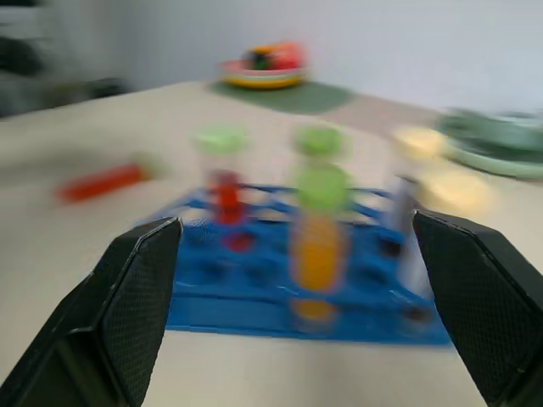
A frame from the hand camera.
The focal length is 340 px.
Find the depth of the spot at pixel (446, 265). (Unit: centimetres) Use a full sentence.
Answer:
The range from the camera to the spot at pixel (446, 265) is 8.3 cm.
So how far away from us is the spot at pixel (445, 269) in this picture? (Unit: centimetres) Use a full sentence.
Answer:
The spot at pixel (445, 269) lies at roughly 8.3 cm from the camera.
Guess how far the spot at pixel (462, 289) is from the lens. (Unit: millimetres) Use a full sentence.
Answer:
The distance between the lens and the spot at pixel (462, 289) is 76 mm.
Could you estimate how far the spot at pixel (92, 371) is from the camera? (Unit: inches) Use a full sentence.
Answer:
The z-distance from the camera to the spot at pixel (92, 371) is 2.3 in.
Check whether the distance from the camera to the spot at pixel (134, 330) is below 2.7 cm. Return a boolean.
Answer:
false
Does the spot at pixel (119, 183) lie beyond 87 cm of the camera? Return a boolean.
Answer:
false
